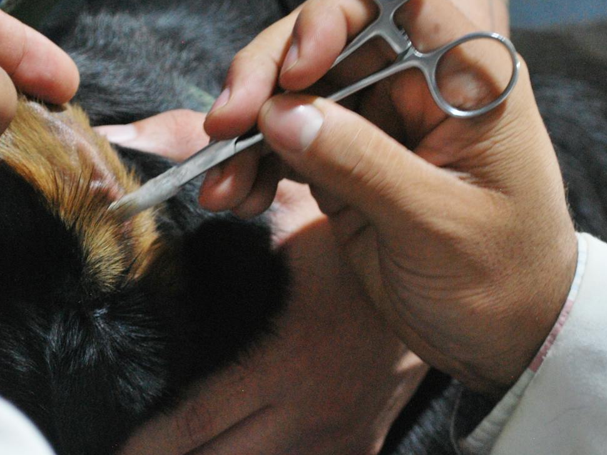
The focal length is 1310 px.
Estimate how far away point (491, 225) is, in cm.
39.2
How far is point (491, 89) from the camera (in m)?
0.388
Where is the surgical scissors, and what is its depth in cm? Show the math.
Position in the image: (370, 32)
Opposite edges: (111, 209), (493, 32)
Apparent span = √((493 - 111)² + (209 - 32)²) = 421 px
Physical span ≈ 12.5 cm
Depth = focal length × physical span / apparent span = 1310 × 12.5 / 421 = 38.9 cm
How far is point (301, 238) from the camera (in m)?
0.448
